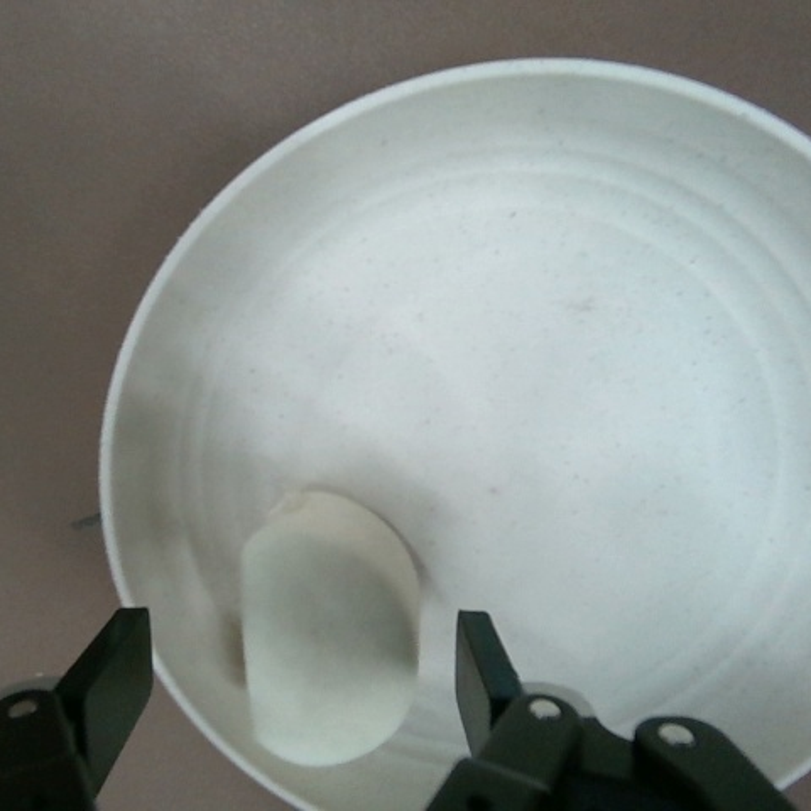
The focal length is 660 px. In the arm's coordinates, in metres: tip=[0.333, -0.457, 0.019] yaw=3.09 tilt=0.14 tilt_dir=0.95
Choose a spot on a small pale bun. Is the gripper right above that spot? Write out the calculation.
Small pale bun: at (325, 651)
Where the gripper would land: (302, 660)
Error right in the picture ≈ 0.006 m
Error up in the picture ≈ 0.003 m
Picture right, in the arm's axes = (cos(yaw), sin(yaw)) = (cos(3.09), sin(3.09)) = (-0.999, 0.052)
Picture up, in the arm's axes = (-sin(yaw), cos(yaw)) = (-0.052, -0.999)
Move = error right · picture right + error up · picture up = 0.006 · (-0.999, 0.052) + 0.003 · (-0.052, -0.999) = (-0.006, -0.003) m
Goal = tip + move = (0.333, -0.457) + (-0.006, -0.003) = (0.327, -0.460) m
Length of the move = √((-0.006)² + (-0.003)²) = 0.007 m
Lined up (within 0.02 m)? 0.007 < 0.02, so yes
